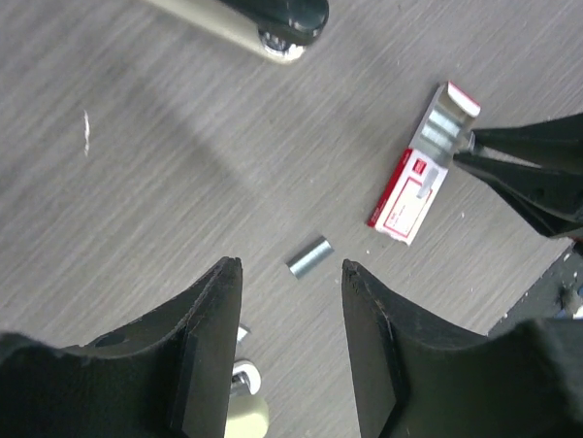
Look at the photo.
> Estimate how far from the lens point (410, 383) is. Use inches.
2.4 inches
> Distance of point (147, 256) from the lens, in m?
0.255 metres
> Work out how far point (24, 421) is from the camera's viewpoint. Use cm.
3.6 centimetres
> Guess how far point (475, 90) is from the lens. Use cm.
30.0 centimetres
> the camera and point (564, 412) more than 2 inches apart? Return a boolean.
False
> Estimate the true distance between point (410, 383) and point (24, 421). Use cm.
5.1 centimetres
